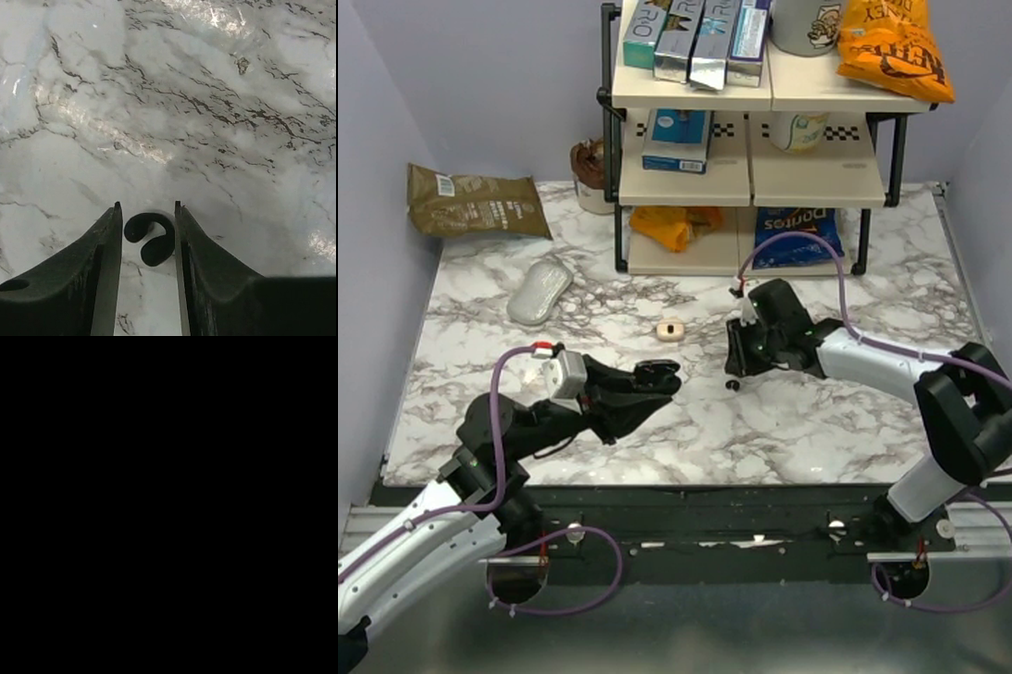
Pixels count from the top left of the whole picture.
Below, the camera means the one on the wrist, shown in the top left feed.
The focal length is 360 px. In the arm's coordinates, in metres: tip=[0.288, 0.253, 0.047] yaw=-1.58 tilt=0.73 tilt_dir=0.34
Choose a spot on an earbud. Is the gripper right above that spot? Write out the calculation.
Earbud: at (157, 252)
Where the gripper would land: (169, 194)
Gap right in the picture ≈ -0.006 m
Gap up in the picture ≈ -0.030 m
Picture right, in the arm's axes = (cos(yaw), sin(yaw)) = (cos(-1.58), sin(-1.58)) = (-0.009, -1.000)
Picture up, in the arm's axes = (-sin(yaw), cos(yaw)) = (1.000, -0.009)
Move = gap right × picture right + gap up × picture up = -0.006 × (-0.009, -1.000) + (-0.030) × (1.000, -0.009) = (-0.030, 0.006) m
Goal = tip + move = (0.288, 0.253) + (-0.030, 0.006) = (0.258, 0.259) m
Distance to move = √((-0.030)² + 0.006²) = 0.031 m
Lined up (within 0.02 m)? 0.031 ≥ 0.02, so no
